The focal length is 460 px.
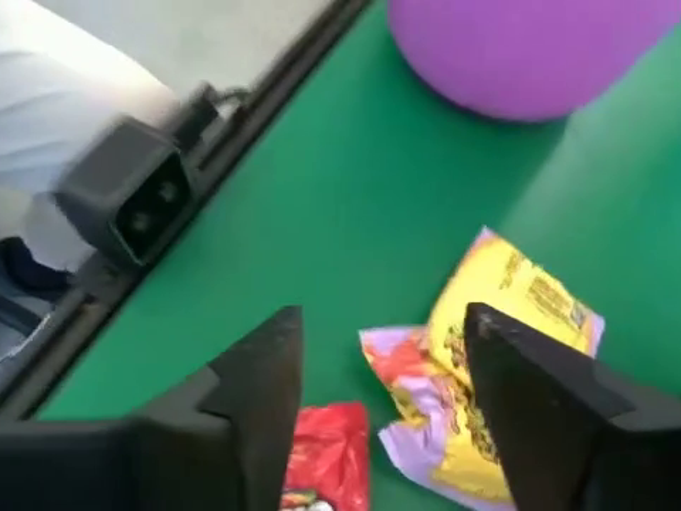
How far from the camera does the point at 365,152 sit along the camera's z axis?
0.26 m

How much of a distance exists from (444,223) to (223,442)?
0.20 m

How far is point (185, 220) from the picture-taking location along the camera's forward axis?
8.62 inches

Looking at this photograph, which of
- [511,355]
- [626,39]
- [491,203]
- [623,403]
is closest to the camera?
[623,403]

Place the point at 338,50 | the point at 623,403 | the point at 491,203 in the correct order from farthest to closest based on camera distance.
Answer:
the point at 338,50 → the point at 491,203 → the point at 623,403

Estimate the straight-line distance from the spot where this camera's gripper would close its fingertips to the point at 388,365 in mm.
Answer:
81

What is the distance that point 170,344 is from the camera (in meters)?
0.20

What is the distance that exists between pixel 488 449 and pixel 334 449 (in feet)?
0.19

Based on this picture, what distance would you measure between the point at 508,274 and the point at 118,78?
35.2cm

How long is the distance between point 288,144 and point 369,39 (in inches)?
3.99

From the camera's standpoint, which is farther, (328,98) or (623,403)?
(328,98)

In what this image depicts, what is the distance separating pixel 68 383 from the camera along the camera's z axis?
18.7 cm

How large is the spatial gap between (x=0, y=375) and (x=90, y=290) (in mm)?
46

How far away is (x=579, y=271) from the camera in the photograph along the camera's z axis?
24.2 centimetres

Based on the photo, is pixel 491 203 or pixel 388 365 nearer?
pixel 388 365

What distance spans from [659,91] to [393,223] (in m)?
0.22

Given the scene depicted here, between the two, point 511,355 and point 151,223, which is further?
point 151,223

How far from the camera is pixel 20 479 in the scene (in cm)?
3.5

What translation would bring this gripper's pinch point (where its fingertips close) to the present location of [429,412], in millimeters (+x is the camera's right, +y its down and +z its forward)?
(24, 42, 68)

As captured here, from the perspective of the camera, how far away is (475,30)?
8.55 inches

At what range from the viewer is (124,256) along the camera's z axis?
188 mm

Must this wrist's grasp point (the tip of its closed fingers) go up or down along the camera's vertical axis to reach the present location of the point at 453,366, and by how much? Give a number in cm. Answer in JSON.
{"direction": "down", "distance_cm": 2.7}

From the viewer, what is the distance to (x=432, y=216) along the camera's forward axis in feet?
0.80

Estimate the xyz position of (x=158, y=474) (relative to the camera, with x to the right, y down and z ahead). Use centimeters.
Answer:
(-1.5, 1.8, 3.9)

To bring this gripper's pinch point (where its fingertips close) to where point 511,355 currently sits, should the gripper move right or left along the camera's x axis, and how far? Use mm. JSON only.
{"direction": "right", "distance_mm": 20}

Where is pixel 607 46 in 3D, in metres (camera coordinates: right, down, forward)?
(0.122, -0.096, 0.210)

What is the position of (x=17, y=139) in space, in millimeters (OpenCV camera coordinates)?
(-282, -101, 398)
